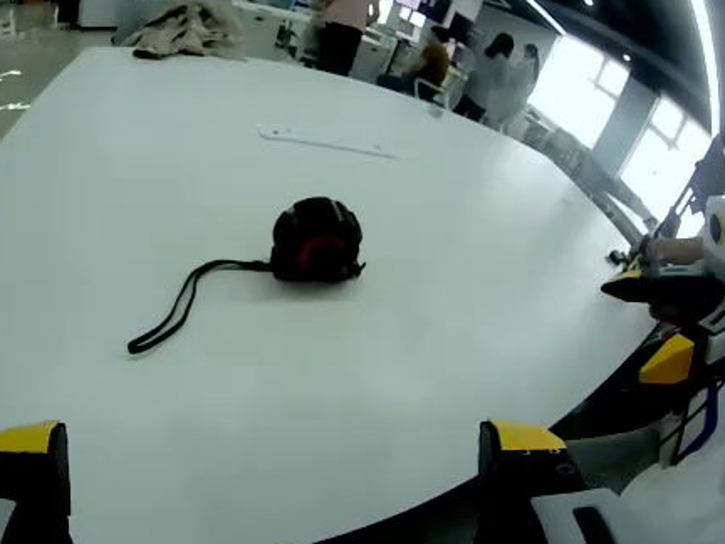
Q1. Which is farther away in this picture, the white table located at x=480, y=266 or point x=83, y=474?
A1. The white table located at x=480, y=266.

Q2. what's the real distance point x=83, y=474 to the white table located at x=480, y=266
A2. Roughly 0.564 meters.

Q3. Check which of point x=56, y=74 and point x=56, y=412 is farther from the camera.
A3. Point x=56, y=74.

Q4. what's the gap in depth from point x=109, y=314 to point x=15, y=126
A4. Roughly 0.084 meters.

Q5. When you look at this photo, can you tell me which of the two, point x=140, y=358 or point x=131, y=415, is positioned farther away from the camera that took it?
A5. Point x=140, y=358.

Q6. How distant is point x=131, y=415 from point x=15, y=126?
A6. Roughly 0.534 meters.

